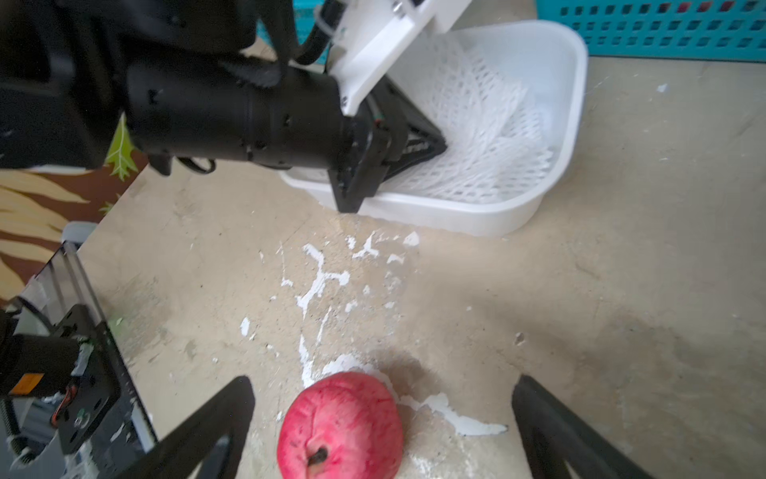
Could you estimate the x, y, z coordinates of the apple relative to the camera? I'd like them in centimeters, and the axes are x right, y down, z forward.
(-2.1, 9.9, 14.4)

